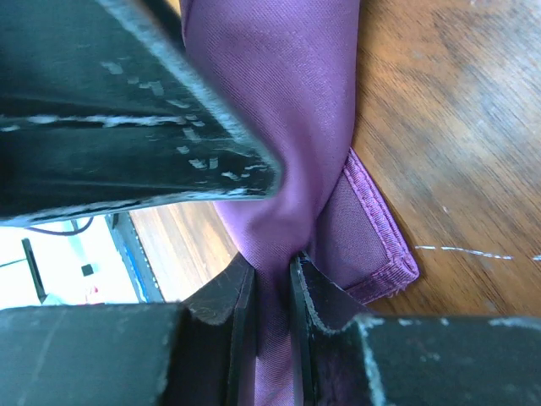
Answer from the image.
How far forward until the jaws are level with the soft plum-purple cloth napkin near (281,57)?
Roughly 0.7 inches ahead of the tips.
Which way is the soft plum-purple cloth napkin from the fingertips, left or right, and how far?
Best guess: 0.1 inches right.
